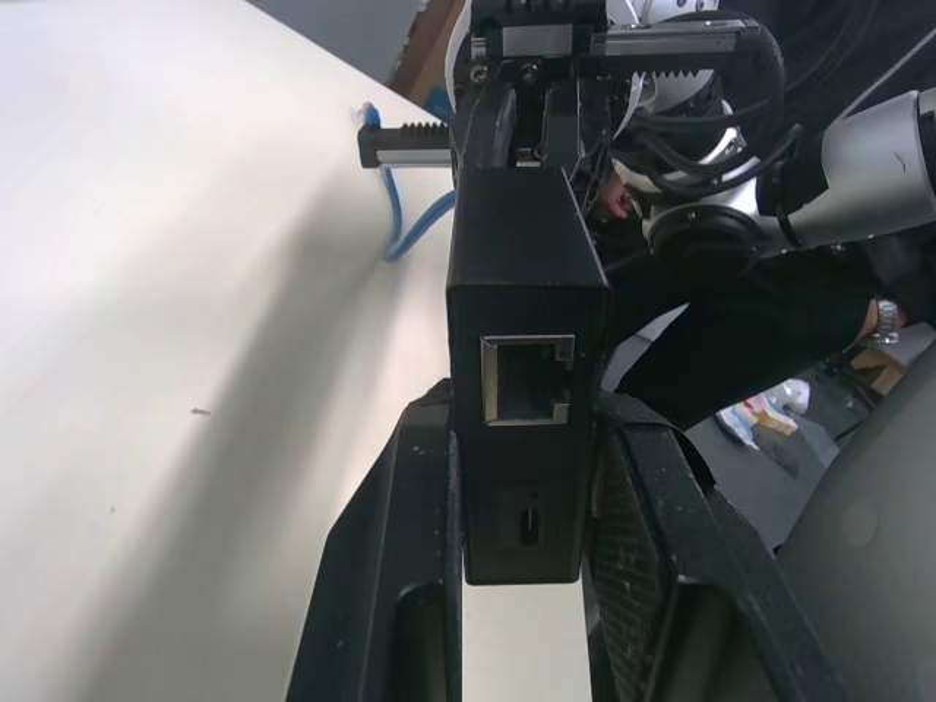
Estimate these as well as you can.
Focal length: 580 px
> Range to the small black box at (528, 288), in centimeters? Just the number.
7.0
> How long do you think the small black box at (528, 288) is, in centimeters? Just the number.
7.1
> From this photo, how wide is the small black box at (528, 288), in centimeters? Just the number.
1.9
